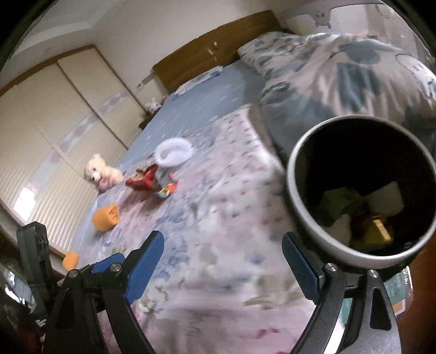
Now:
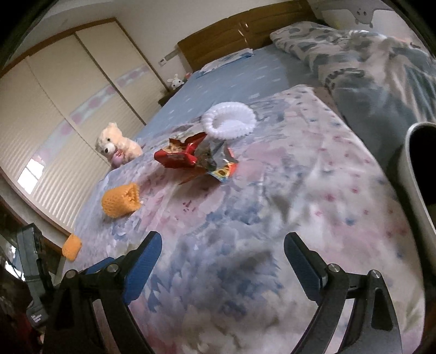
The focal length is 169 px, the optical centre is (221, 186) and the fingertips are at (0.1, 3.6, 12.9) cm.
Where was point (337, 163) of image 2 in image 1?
[236, 175]
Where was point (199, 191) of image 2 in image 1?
[155, 205]
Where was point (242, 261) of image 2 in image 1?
[170, 245]
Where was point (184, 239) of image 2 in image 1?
[144, 237]
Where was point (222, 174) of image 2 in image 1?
[164, 192]
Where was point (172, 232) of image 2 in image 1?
[138, 234]
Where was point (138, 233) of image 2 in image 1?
[118, 239]
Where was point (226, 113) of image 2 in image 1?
[168, 148]
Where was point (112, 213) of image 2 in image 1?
[101, 228]
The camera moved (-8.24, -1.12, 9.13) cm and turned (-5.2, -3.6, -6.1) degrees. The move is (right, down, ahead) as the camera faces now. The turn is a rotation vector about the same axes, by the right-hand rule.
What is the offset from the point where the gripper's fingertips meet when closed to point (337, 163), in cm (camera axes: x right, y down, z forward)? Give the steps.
Same point in image 1: (236, 175)
Lens distortion: too large to triangulate
Depth ≈ 14.5 cm
Right of the camera ≈ 12.2 cm
Down from the camera ≈ -2.4 cm
Offset = (right, down, depth) - fingertips = (12.2, -2.4, 14.5) - (0.1, 3.6, 12.9) = (12.1, -6.0, 1.6) cm
Would the fingertips close on that exact spot? no
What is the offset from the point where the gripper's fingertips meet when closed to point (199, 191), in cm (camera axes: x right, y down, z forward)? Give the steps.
Same point in image 1: (155, 205)
Lens distortion: too large to triangulate
Depth ≈ 22.6 cm
Right of the camera ≈ -3.1 cm
Down from the camera ≈ 0.6 cm
Offset = (right, down, depth) - fingertips = (-3.1, 0.6, 22.6) - (0.1, 3.6, 12.9) = (-3.2, -3.0, 9.7) cm
Would the fingertips close on that exact spot? no
